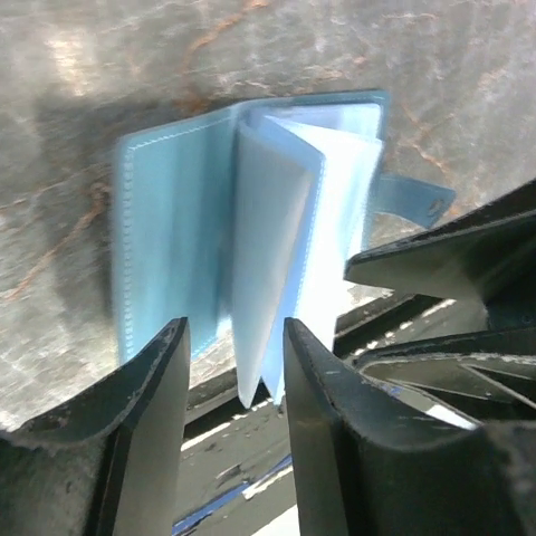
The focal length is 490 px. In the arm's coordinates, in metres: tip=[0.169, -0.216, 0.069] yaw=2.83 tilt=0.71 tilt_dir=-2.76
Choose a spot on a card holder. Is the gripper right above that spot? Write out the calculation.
Card holder: at (236, 246)
Going straight down, the gripper lands at: (165, 270)
Offset right in the image: about 0.029 m
Offset up in the image: about 0.006 m
Image right, in the arm's axes = (cos(yaw), sin(yaw)) = (cos(2.83), sin(2.83)) = (-0.952, 0.307)
Image up, in the arm's axes = (-sin(yaw), cos(yaw)) = (-0.307, -0.952)
Move = offset right * image right + offset up * image up = 0.029 * (-0.952, 0.307) + 0.006 * (-0.307, -0.952) = (-0.029, 0.003) m
Target = tip + move = (0.169, -0.216) + (-0.029, 0.003) = (0.140, -0.213) m
Length of the move = sqrt((-0.029)^2 + 0.003^2) = 0.029 m
Lined up (within 0.02 m)? 0.029 >= 0.02, so no
